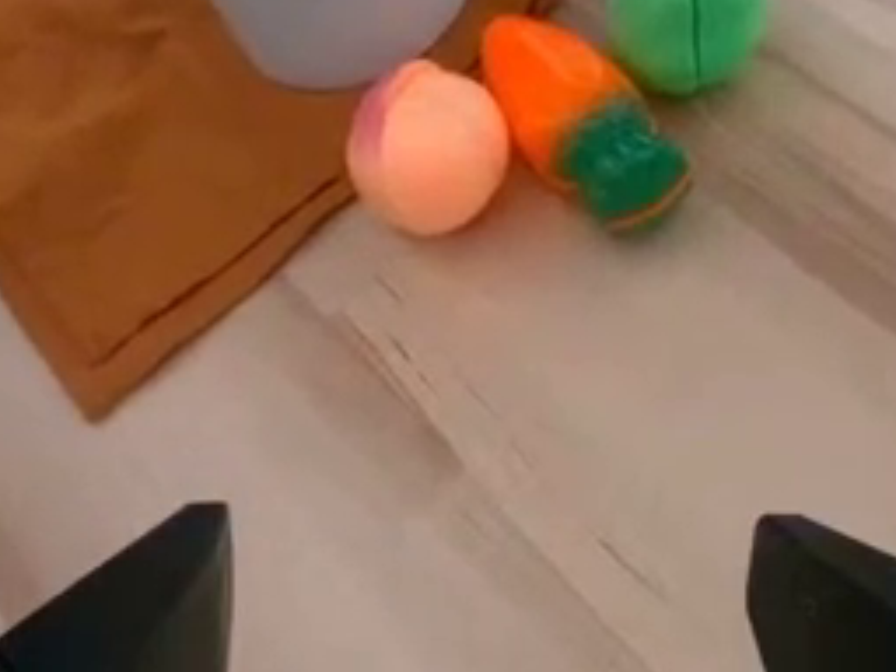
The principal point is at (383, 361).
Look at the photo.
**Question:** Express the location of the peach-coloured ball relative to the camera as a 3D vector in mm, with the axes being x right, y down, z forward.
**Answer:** (18, -64, 337)

